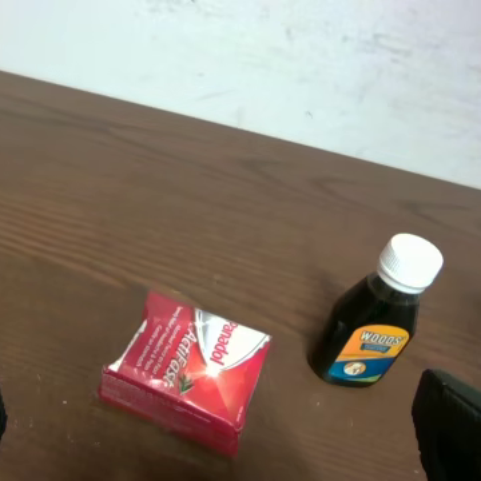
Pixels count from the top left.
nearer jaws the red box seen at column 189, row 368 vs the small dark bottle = the red box
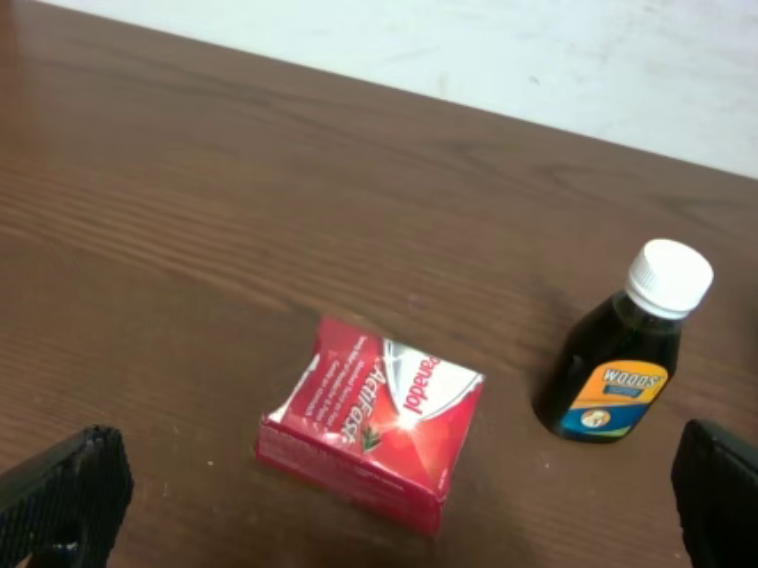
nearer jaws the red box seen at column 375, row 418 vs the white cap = the red box
